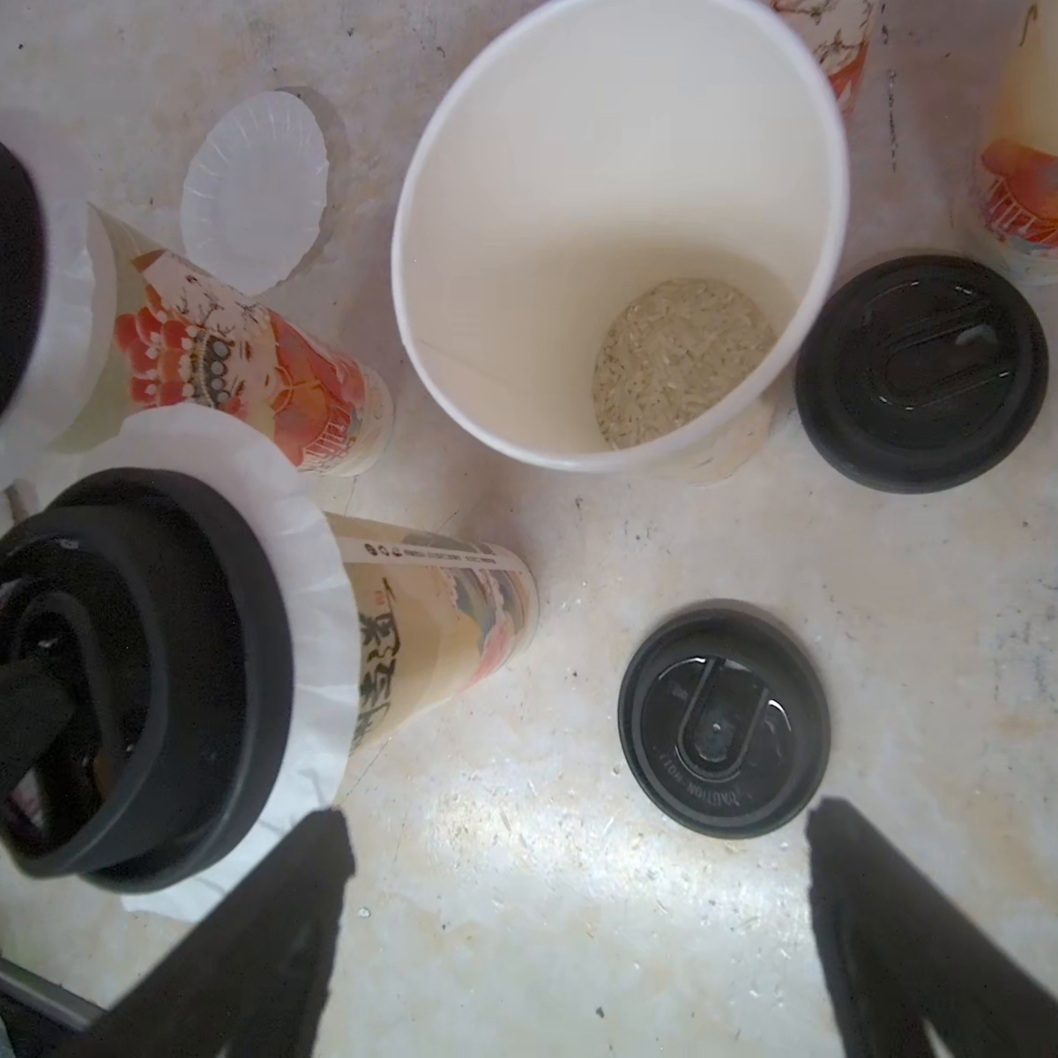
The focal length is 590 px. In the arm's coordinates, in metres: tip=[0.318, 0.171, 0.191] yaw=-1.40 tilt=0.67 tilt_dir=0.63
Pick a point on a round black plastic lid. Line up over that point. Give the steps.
Round black plastic lid: pixel (720, 696)
Spot straight below the gripper: (704, 701)
Offset right in the picture ≈ 0.006 m
Offset up in the picture ≈ 0.002 m
Picture right, in the arm's axes = (cos(yaw), sin(yaw)) = (cos(-1.40), sin(-1.40)) = (0.170, -0.985)
Picture up, in the arm's axes = (-sin(yaw), cos(yaw)) = (0.985, 0.170)
Move = offset right × picture right + offset up × picture up = 0.006 × (0.170, -0.985) + 0.002 × (0.985, 0.170) = (0.003, -0.006) m
Goal = tip + move = (0.318, 0.171) + (0.003, -0.006) = (0.321, 0.165) m
Distance to move = √(0.003² + (-0.006)²) = 0.007 m
Lined up before the move (within 0.02 m)? 0.007 < 0.02, so yes
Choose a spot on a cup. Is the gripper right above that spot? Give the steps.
Cup: pixel (632, 148)
Spot straight below the gripper: (704, 701)
Offset right in the picture ≈ 0.000 m
Offset up in the picture ≈ 0.143 m
Picture right, in the arm's axes = (cos(yaw), sin(yaw)) = (cos(-1.40), sin(-1.40)) = (0.170, -0.985)
Picture up, in the arm's axes = (-sin(yaw), cos(yaw)) = (0.985, 0.170)
Move = offset right × picture right + offset up × picture up = 0.000 × (0.170, -0.985) + 0.143 × (0.985, 0.170) = (0.141, 0.024) m
Goal = tip + move = (0.318, 0.171) + (0.141, 0.024) = (0.459, 0.195) m
Distance to move = √(0.141² + 0.024²) = 0.143 m
Lined up (within 0.02 m)? 0.143 ≥ 0.02, so no
